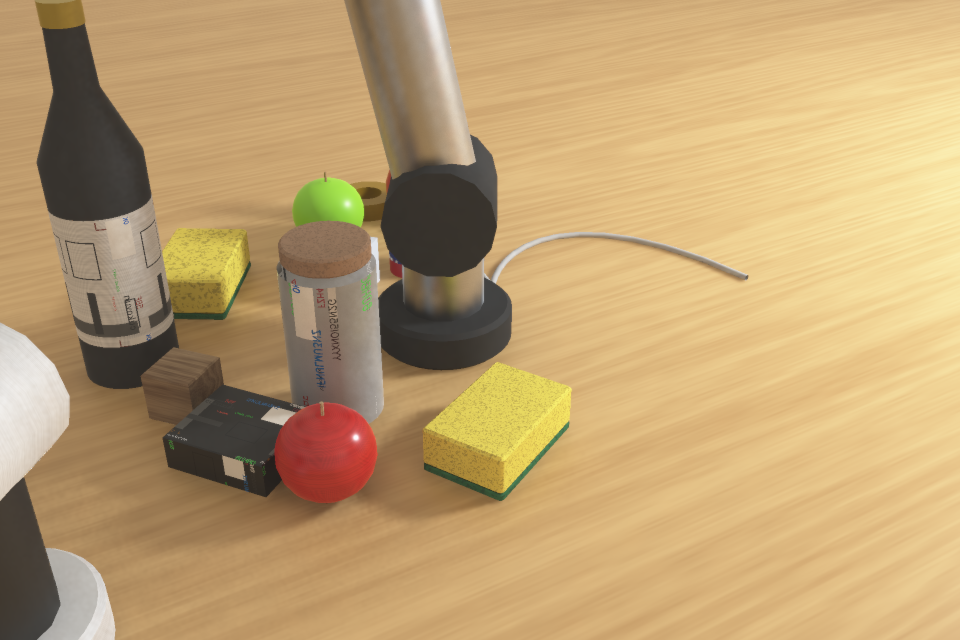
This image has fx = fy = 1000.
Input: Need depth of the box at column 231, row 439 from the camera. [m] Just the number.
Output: 0.711
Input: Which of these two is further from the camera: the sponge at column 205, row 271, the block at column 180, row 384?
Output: sponge
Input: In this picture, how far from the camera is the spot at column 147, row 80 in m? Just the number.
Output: 1.499
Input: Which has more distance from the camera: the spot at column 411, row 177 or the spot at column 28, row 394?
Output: spot at column 411, row 177
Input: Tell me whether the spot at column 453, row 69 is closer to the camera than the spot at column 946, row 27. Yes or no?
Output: Yes.
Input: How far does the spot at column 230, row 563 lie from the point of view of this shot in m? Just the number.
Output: 0.646
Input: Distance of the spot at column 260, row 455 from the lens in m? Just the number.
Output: 0.696
